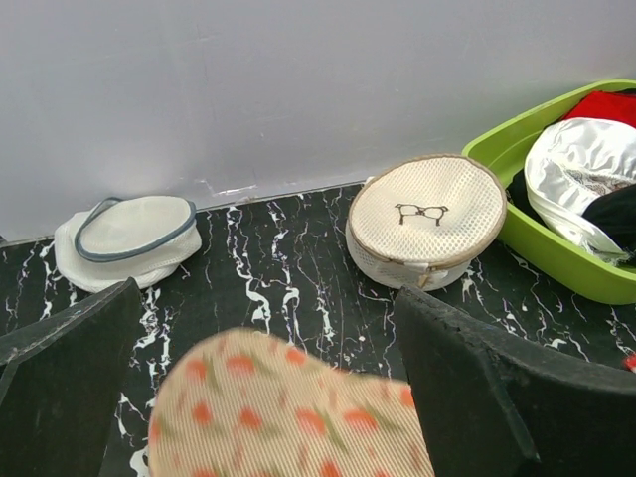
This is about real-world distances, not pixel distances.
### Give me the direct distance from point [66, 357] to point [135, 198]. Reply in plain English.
Estimated: 23.0 in.

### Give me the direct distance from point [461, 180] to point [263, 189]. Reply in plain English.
Estimated: 11.6 in.

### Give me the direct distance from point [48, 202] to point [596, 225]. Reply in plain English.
Estimated: 28.1 in.

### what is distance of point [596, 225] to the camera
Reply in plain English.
Somewhere near 20.0 in.

